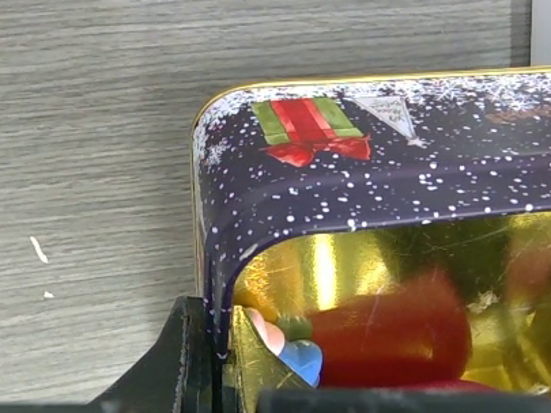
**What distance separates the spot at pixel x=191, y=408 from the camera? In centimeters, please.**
That's 7.7 cm.

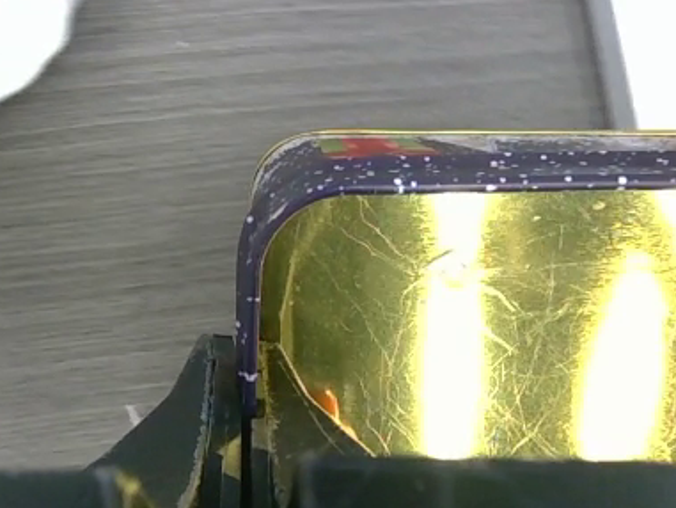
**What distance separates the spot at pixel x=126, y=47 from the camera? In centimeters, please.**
That's 26.9 cm.

